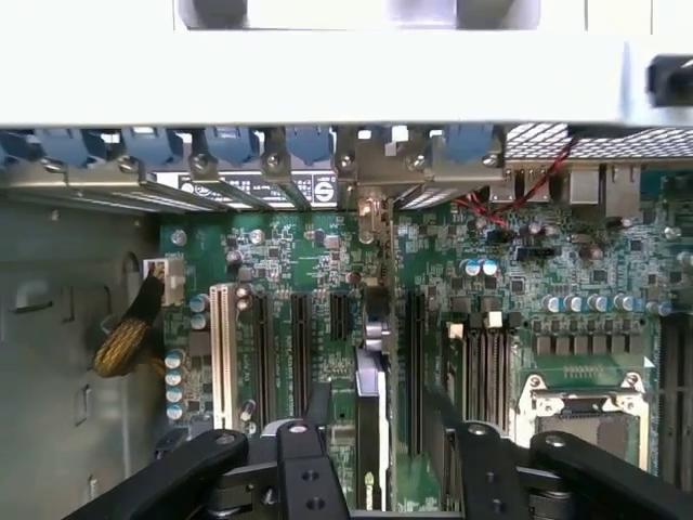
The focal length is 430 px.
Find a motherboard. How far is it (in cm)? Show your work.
Location: (527, 313)
Opposite edges: (165, 375), (660, 329)
Apparent size = sqrt((660 - 165)^2 + (375 - 329)^2) = 497 px
Real size ≈ 27.2 cm
Distance from the camera = focal length * real size / apparent size = 430 * 27.2 / 497 = 23.5 cm
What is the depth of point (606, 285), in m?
0.234
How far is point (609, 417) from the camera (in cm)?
23.5
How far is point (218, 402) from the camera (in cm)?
22.1
